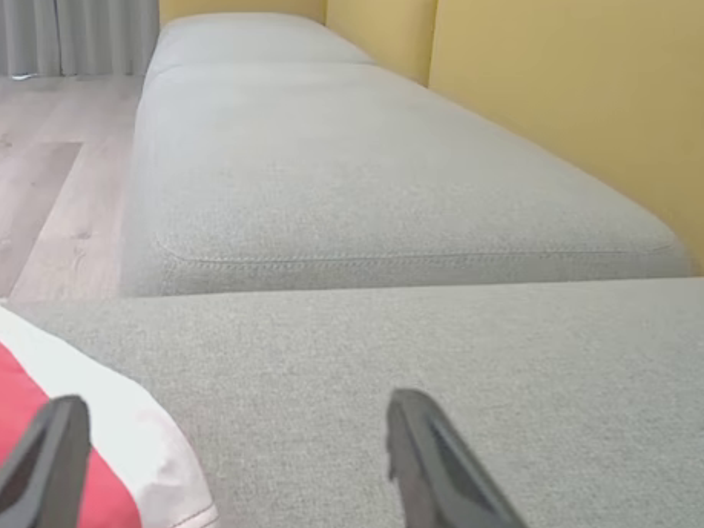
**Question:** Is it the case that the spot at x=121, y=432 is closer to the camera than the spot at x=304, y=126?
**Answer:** Yep.

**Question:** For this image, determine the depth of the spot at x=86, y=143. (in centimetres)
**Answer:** It's roughly 211.3 cm from the lens.

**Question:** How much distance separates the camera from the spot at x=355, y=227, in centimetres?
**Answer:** It's roughly 70.6 cm from the lens.

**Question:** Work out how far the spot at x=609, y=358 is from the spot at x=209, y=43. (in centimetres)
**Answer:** Just about 148.3 cm.

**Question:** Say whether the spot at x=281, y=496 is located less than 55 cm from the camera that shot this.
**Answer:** Yep.

